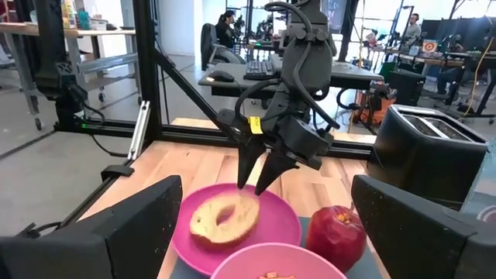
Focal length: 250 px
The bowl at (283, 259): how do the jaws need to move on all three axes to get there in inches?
Right by 1.2 inches, down by 6.7 inches and forward by 4.9 inches.
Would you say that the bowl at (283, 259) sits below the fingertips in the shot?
Yes.
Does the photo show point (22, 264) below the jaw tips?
Yes.
